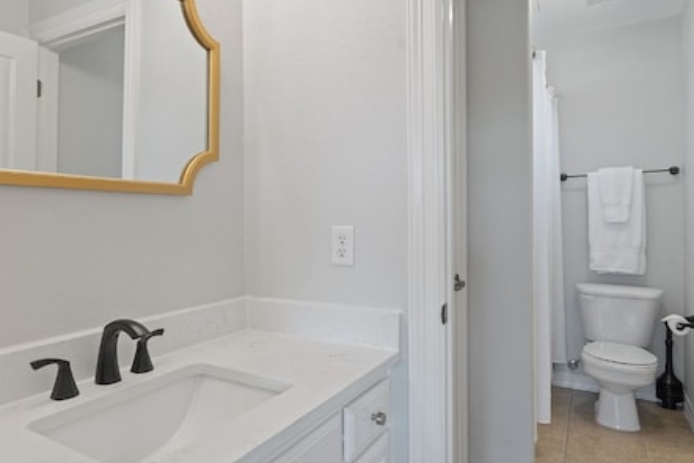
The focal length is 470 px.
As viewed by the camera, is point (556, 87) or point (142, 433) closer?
point (142, 433)

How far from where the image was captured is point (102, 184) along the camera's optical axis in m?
1.09

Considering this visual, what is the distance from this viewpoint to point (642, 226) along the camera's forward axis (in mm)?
3246

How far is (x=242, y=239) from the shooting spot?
1543 millimetres

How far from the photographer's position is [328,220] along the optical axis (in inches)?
55.9

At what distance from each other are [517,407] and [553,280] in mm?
1392

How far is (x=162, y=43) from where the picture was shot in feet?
4.19

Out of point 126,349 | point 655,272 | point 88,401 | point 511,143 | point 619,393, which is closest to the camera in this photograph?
point 88,401

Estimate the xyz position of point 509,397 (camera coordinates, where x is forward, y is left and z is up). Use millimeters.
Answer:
(2061, -688, -717)

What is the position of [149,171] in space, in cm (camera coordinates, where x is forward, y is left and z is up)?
(123, 54, 16)

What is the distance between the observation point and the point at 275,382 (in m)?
1.04

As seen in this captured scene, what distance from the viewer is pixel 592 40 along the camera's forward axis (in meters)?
3.50

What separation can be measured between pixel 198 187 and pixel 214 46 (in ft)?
1.45

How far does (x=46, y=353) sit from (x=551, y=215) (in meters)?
3.05

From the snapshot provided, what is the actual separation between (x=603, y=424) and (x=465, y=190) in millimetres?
1736

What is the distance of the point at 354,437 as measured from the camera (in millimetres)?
1036

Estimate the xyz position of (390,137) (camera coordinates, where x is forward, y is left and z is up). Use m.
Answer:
(1.34, -0.12, 0.26)

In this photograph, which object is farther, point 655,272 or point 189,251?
point 655,272

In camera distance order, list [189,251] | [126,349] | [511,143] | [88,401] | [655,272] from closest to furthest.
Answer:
1. [88,401]
2. [126,349]
3. [189,251]
4. [511,143]
5. [655,272]

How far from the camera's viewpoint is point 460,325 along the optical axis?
205 cm

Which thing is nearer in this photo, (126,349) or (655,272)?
(126,349)

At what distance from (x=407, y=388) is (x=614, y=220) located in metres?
2.57

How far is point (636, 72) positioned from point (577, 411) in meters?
2.27
